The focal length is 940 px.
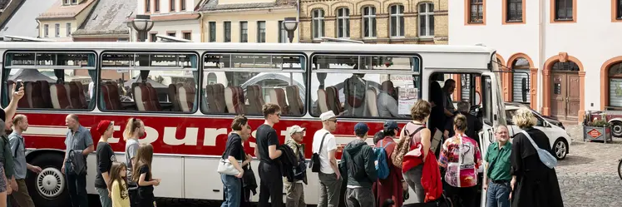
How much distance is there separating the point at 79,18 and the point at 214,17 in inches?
710

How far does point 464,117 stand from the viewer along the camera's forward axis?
11.1 m

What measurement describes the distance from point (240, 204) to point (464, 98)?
153 inches

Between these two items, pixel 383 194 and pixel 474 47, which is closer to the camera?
pixel 383 194

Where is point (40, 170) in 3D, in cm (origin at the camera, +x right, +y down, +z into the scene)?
(-406, 100, 1408)

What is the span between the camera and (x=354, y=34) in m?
45.5

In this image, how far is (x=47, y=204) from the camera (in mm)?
14385

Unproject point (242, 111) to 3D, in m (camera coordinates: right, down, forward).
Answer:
(-0.99, 0.12, 13.60)

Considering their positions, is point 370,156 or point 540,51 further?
point 540,51

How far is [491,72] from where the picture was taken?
13018mm

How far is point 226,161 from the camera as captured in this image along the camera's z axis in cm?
1147

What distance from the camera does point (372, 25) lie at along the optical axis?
44991 mm

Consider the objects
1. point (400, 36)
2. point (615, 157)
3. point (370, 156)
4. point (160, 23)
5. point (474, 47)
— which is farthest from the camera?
point (160, 23)

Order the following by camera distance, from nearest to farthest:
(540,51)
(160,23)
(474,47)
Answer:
(474,47) < (540,51) < (160,23)

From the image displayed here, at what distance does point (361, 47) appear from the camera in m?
13.3

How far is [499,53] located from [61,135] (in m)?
26.0

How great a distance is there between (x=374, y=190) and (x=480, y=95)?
2860 millimetres

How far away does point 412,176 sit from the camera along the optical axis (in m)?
10.6

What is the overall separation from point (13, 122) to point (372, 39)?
109ft

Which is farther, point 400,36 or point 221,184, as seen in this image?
point 400,36

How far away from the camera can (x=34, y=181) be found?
47.3ft

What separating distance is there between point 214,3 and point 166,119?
41864 millimetres

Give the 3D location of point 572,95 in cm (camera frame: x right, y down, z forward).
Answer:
(991, -31, 3586)
